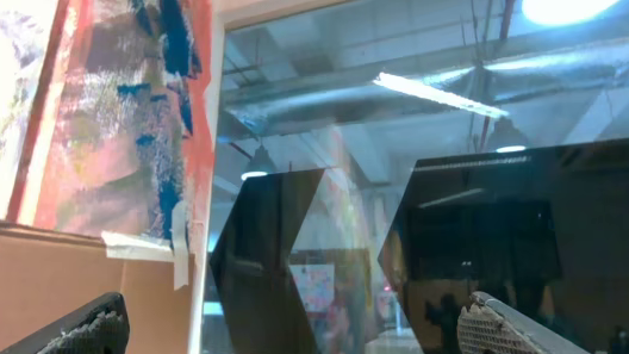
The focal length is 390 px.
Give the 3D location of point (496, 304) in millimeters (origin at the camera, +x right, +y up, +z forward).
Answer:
(39, -28, 86)

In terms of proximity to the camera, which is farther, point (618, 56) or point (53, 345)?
point (618, 56)

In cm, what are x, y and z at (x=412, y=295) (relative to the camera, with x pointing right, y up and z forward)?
(19.3, -23.4, 77.7)

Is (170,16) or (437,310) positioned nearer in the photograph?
(437,310)

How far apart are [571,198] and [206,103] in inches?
33.48

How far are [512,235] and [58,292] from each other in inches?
30.99

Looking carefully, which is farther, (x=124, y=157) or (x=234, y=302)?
(x=234, y=302)

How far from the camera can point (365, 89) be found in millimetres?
917

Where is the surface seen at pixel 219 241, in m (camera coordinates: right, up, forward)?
(-0.232, -0.157, 0.931)

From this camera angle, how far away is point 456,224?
0.785 m

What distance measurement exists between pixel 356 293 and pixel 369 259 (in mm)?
76

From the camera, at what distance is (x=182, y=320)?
0.823 meters

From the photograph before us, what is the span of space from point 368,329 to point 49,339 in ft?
2.580

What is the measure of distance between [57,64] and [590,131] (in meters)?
0.964

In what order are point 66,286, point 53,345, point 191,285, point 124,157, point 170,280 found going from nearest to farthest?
point 53,345
point 66,286
point 124,157
point 170,280
point 191,285

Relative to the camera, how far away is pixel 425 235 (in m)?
0.796

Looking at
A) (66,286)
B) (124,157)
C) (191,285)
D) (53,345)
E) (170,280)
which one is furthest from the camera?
(191,285)

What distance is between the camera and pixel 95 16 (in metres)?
0.702

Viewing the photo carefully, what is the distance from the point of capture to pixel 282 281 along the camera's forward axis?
33.89 inches

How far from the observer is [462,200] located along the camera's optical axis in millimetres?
792

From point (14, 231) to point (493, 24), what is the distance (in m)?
0.975

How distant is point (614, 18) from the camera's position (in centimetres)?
79.6

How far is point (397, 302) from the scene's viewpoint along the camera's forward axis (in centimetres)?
78.2
